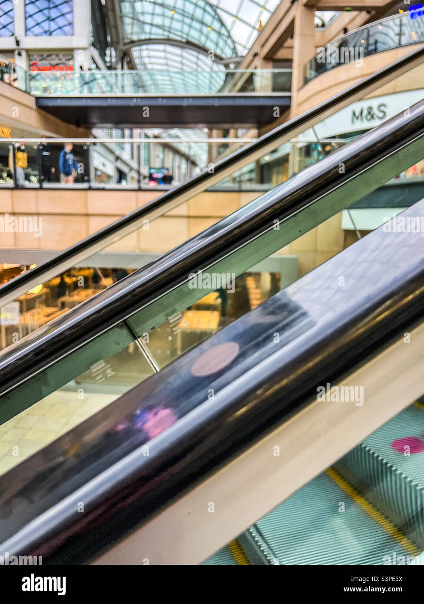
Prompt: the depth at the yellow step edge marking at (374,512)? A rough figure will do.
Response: 174 centimetres

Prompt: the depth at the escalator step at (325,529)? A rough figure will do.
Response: 171 centimetres

